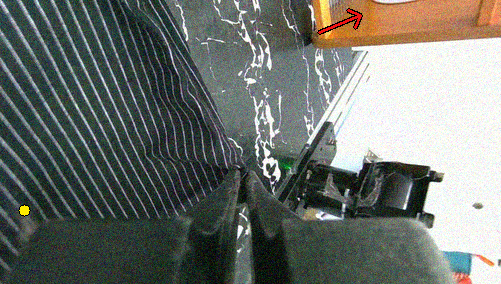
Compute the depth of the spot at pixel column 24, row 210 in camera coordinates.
The depth is 0.122 m.
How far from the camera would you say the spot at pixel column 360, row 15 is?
It's roughly 0.295 m from the lens.
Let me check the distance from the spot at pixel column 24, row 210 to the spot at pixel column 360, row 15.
approx 0.348 m
